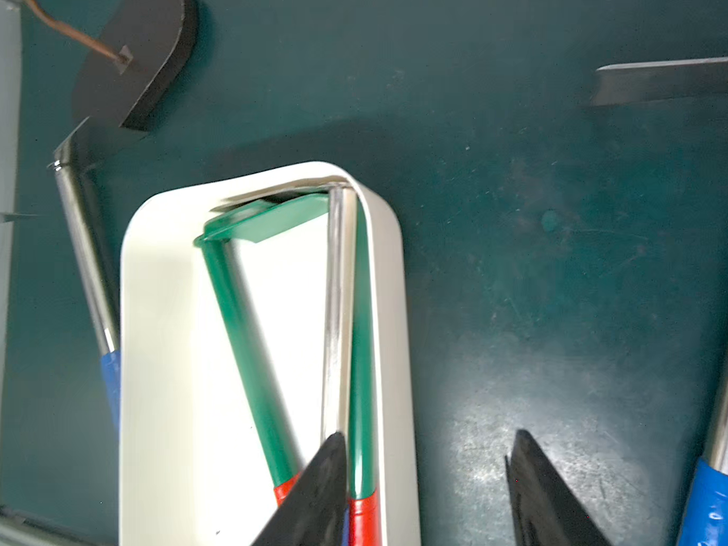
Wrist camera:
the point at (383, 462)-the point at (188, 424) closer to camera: the point at (383, 462)
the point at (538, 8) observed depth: 265 mm
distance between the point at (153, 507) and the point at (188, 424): 66 mm
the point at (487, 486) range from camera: 281 mm
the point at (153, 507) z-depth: 366 mm
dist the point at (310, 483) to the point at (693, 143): 306 mm
